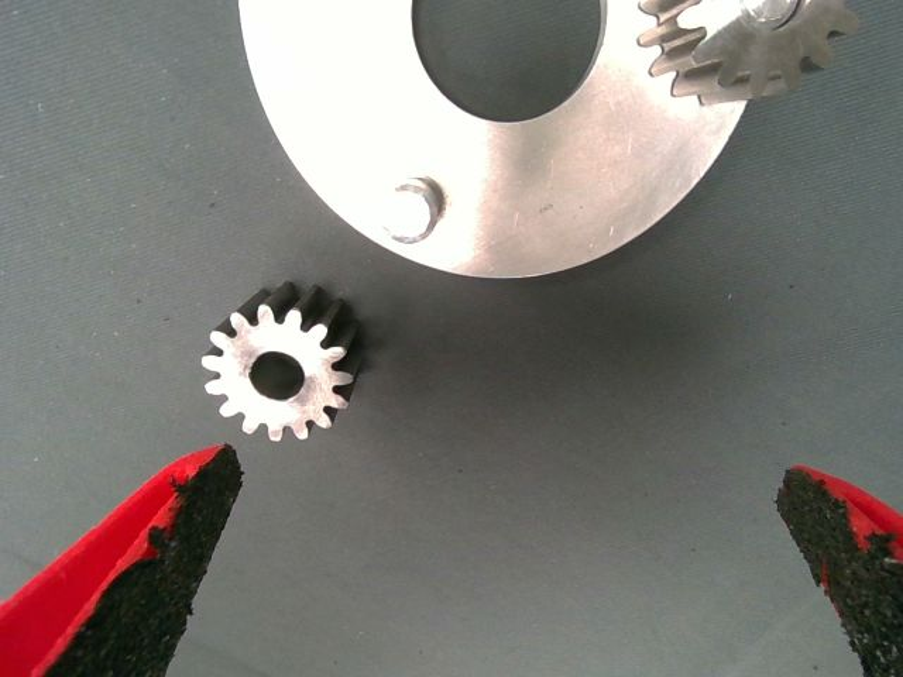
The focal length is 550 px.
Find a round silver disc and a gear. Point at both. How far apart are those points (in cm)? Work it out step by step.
Round silver disc: at (543, 193), depth ≈ 14.9 cm
Gear: at (280, 380), depth ≈ 15.1 cm
Gap across the image ≈ 8.8 cm
Depth gap = 15.1 - 14.9 = 0.2 cm
Distance = sqrt(gap across the image^2 + depth gap^2) = sqrt(8.8^2 + 0.2^2) = 8.8 cm
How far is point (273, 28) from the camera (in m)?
0.134
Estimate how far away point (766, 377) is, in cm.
17.8
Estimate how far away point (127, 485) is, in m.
0.184
